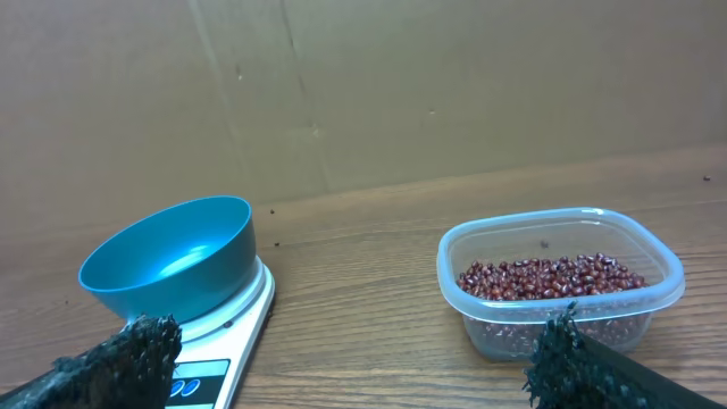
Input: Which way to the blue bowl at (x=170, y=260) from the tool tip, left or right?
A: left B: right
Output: A
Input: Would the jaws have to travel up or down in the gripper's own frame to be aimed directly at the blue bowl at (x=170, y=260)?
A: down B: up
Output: A
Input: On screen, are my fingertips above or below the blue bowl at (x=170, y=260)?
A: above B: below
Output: B
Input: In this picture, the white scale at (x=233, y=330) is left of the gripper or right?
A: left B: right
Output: A
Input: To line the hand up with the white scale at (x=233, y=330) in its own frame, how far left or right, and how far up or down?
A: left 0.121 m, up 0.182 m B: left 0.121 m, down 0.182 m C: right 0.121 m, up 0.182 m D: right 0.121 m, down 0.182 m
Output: B
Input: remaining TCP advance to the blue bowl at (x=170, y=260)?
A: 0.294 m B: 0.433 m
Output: A
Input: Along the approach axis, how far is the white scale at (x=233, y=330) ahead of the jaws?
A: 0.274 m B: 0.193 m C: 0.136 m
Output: B
